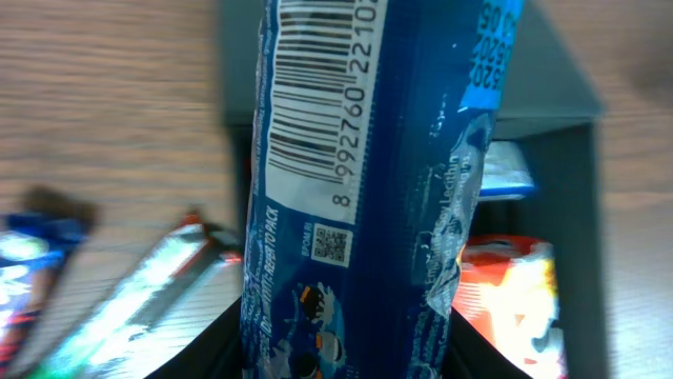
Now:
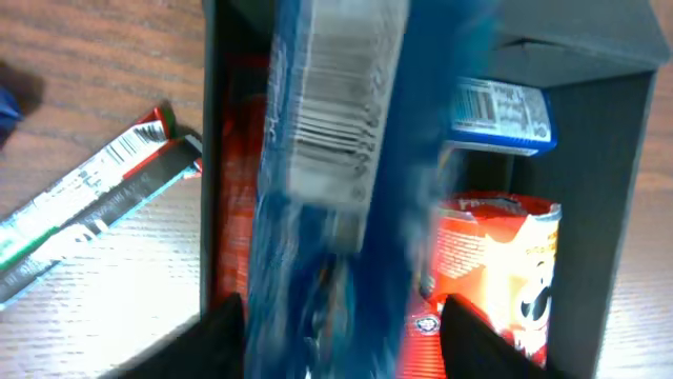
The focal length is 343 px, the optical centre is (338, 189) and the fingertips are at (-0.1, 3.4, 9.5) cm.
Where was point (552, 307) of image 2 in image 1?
[564, 338]
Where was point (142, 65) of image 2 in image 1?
[176, 180]
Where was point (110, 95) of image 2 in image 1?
[153, 208]
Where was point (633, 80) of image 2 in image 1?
[578, 133]
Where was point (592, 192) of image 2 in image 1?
[574, 226]
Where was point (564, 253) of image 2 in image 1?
[563, 283]
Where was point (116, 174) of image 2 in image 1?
[163, 274]
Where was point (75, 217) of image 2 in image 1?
[130, 317]
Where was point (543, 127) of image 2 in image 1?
[517, 175]
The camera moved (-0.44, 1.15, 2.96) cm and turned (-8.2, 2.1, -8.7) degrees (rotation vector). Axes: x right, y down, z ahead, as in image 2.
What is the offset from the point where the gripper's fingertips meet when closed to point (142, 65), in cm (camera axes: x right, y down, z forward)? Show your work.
Match in image 1: (176, 180)
Lens distortion: small
Corrected for the turn = (176, 180) rotated by (8.2, -2.1, 8.7) degrees = (164, 103)
Parallax in y = 103 - 65 = 38 px
Pixels from centre = 103 - 189 = -86 px
Depth = (focal length * move down - pixels from centre * move ahead) / parallax = (343 * 1.15 - (-86) * 2.96) / 38 = (394.45 - (-254.56)) / 38 = 649.01 / 38 = 17.1 cm
Right of the camera: about -9.9 cm
Down from the camera: about -6.3 cm
From the fingertips = (right, down, depth) - fingertips = (-9.9, -6.3, 17.1) - (-0.1, 3.4, 9.5) = (-9.8, -9.7, 7.6) cm
Between the fingers? no
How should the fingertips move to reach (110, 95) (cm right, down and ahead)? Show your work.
Match in image 1: (153, 208)
Lens distortion: small
Corrected for the turn = (153, 208) rotated by (8.2, -2.1, 8.7) degrees = (138, 129)
Parallax in y = 129 - 95 = 34 px
Pixels from centre = 129 - 189 = -60 px
Depth = (focal length * move down - pixels from centre * move ahead) / parallax = (343 * 1.15 - (-60) * 2.96) / 34 = (394.45 - (-177.6)) / 34 = 572.05 / 34 = 16.8 cm
Right of the camera: about -11.3 cm
Down from the camera: about -4.7 cm
From the fingertips = (right, down, depth) - fingertips = (-11.3, -4.7, 16.8) - (-0.1, 3.4, 9.5) = (-11.2, -8.1, 7.3) cm
Between the fingers? no
